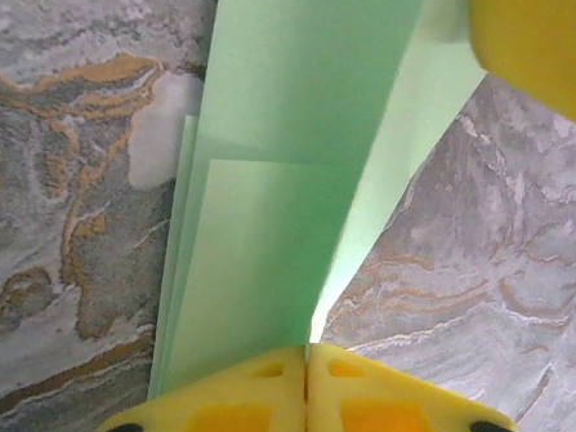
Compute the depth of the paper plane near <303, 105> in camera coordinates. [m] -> 0.088m
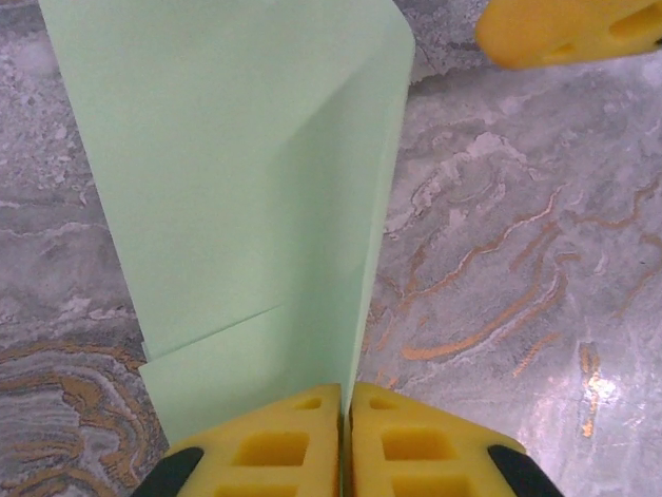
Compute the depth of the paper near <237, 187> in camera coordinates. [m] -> 0.108m
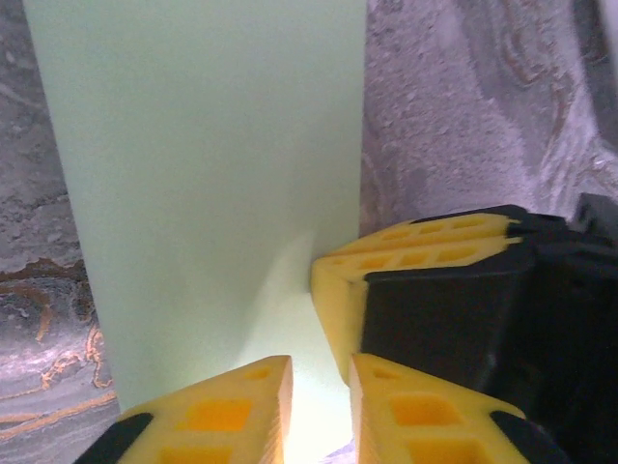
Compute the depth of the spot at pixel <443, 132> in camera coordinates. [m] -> 0.149m
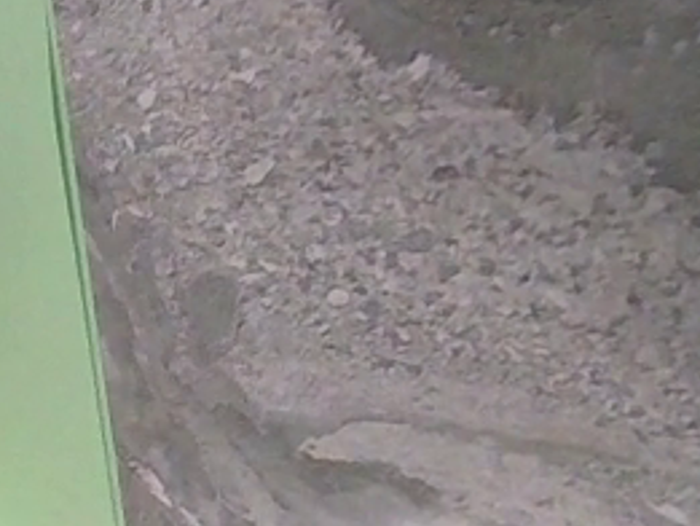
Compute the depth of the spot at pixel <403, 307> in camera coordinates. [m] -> 0.134m
